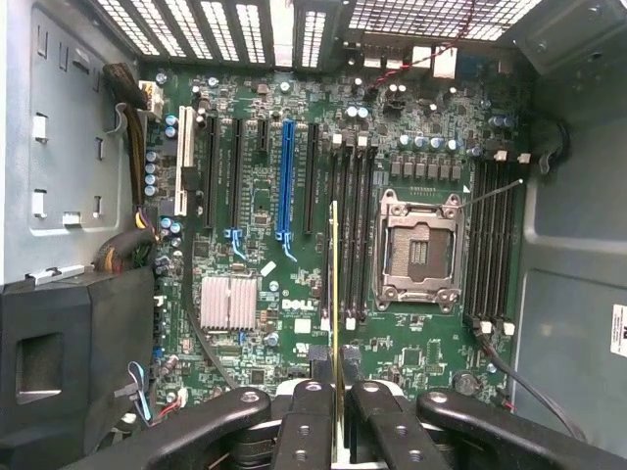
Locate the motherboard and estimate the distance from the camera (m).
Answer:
(255, 225), 0.323 m

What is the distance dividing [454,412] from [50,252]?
0.213m

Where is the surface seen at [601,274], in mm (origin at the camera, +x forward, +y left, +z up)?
(252, -191, -23)

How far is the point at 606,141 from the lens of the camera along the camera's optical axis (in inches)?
10.09

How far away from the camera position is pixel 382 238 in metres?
0.327

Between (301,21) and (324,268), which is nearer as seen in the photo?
(301,21)

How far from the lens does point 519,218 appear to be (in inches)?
13.20

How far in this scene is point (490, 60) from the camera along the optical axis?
31.0 cm

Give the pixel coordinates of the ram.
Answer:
(336, 283)

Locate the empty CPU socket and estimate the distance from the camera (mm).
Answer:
(421, 250), 329 mm

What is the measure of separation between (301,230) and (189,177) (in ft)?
0.322

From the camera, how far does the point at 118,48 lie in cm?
27.0

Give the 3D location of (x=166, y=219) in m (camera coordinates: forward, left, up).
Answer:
(0.311, 0.118, 0.016)

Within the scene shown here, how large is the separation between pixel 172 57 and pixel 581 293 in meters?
0.351

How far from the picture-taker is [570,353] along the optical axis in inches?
10.77

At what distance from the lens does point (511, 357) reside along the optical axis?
1.113 feet

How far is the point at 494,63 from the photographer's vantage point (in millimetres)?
313

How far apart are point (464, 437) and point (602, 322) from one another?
215 mm

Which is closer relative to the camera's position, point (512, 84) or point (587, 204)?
point (587, 204)

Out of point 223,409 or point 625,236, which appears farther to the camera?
point 625,236
